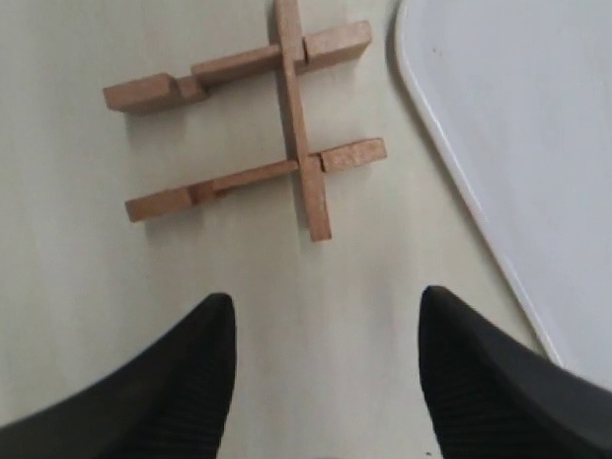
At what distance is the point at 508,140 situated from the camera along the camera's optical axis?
16.4 cm

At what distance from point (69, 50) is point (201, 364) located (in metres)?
0.116

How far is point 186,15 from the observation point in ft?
0.506

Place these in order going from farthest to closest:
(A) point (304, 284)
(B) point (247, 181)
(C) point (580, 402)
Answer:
(A) point (304, 284), (B) point (247, 181), (C) point (580, 402)

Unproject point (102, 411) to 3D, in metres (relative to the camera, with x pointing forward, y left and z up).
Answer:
(0.068, 0.028, -0.025)

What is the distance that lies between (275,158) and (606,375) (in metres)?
0.140

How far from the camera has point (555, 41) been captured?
16.1 centimetres

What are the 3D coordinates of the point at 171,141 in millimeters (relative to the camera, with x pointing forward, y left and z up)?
(159, 44, 29)

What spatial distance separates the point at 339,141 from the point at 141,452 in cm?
11.9

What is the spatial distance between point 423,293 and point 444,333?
0.057ft

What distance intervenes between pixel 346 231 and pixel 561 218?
0.242 ft

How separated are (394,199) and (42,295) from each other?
0.398 ft

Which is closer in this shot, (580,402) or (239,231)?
(580,402)

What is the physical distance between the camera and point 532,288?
0.549 ft

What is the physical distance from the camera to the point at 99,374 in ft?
0.552

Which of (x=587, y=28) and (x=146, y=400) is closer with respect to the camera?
(x=146, y=400)

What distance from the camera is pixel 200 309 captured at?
10.6cm

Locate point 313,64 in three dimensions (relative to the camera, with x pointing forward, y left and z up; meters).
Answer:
(0.150, -0.002, 0.051)

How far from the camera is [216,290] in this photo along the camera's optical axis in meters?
0.167

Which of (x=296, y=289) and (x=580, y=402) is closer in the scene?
(x=580, y=402)

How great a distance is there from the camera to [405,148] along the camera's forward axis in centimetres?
16.3

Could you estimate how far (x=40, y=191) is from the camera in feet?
0.522

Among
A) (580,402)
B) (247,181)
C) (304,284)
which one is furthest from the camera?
(304,284)
